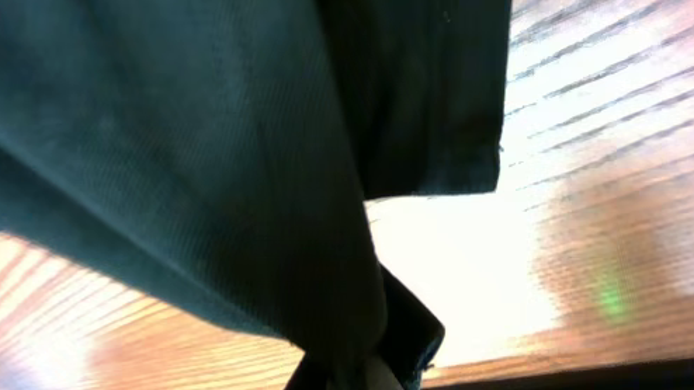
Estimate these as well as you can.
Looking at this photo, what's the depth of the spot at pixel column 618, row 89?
approximately 13.0 cm

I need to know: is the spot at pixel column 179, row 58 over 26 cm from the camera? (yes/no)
no

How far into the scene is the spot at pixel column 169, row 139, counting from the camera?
approximately 15.7 cm

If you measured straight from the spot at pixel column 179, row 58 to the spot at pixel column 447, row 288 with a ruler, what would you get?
approximately 14.4 cm

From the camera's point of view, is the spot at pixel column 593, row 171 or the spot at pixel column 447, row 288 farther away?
the spot at pixel column 447, row 288

